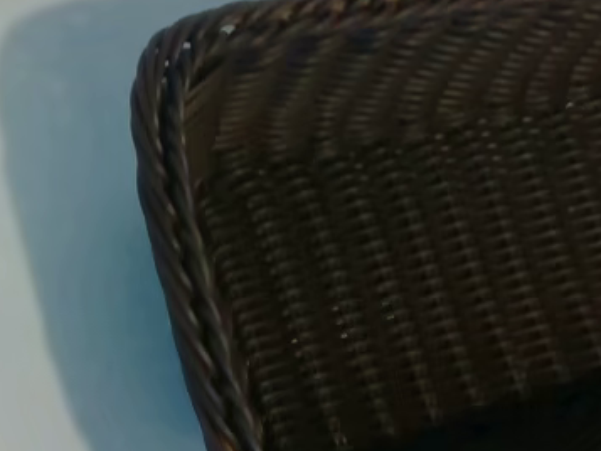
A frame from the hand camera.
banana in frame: No
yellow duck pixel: Not visible
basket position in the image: (201, 322)
